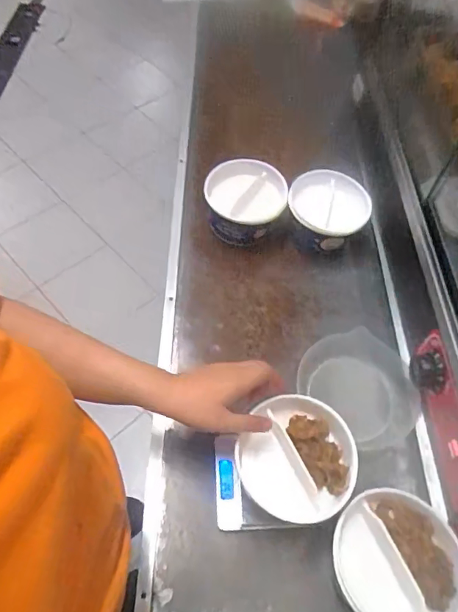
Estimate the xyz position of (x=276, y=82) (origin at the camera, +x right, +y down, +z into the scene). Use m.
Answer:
(0.142, -0.661, 1.329)

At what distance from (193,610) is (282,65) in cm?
128.8

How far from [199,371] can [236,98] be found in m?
1.265

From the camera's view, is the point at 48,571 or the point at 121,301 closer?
the point at 48,571

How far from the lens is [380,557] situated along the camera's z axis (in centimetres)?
47.0

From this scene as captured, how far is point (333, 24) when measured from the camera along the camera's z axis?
1.208m

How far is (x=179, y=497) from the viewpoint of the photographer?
545 millimetres

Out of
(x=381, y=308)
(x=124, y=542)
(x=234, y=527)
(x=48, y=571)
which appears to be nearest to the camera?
(x=48, y=571)

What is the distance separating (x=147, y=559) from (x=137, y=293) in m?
1.501

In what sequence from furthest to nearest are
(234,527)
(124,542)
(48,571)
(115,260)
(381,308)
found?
(115,260) > (381,308) > (234,527) > (124,542) > (48,571)

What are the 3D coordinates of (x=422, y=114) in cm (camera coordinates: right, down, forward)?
(33.6, -33.3, 78.0)

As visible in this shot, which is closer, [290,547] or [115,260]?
[290,547]

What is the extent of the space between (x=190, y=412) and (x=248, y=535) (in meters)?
0.178

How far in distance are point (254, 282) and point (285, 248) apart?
2.93 inches

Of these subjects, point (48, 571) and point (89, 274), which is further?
point (89, 274)

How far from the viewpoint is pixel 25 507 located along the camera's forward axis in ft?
0.814

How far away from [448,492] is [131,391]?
0.358m

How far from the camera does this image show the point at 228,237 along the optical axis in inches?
29.28

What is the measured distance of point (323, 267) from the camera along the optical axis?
0.717 metres

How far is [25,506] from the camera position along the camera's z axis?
248mm

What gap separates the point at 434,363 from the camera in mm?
555

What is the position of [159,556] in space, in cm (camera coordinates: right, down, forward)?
(-7.6, 27.4, 50.4)

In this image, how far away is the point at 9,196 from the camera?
201.5 cm
